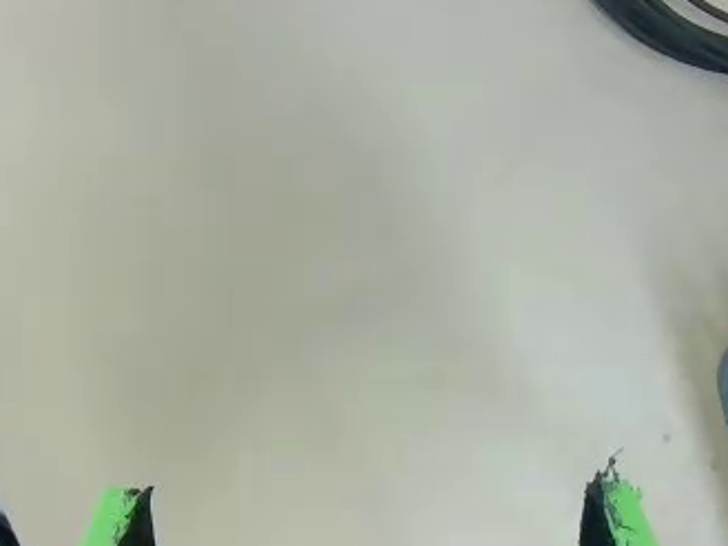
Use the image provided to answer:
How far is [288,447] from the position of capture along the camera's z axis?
1.038 ft

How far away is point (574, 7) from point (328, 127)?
0.11 metres

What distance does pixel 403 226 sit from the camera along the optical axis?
313 mm

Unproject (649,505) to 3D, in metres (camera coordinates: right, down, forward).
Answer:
(0.119, 0.097, 0.311)

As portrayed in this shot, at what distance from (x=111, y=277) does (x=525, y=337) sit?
169 mm

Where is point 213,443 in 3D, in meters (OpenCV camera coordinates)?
(-0.061, 0.069, 0.317)

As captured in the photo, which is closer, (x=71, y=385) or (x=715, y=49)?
(x=715, y=49)

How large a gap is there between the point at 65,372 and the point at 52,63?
0.13 metres

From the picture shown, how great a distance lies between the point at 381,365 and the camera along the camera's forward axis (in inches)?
12.38

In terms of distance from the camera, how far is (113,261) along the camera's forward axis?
12.50 inches

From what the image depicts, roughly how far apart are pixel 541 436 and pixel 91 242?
0.20 metres

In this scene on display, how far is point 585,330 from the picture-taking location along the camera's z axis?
1.022 ft

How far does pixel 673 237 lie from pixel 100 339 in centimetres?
23.9

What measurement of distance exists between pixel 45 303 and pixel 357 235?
0.13 m

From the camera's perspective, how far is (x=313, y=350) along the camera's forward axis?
1.035 ft

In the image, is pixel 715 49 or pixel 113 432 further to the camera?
pixel 113 432

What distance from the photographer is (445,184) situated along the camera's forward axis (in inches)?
12.31

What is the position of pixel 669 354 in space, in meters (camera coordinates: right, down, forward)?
(0.125, 0.033, 0.310)

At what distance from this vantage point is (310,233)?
1.032 ft

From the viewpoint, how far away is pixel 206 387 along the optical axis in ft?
1.04
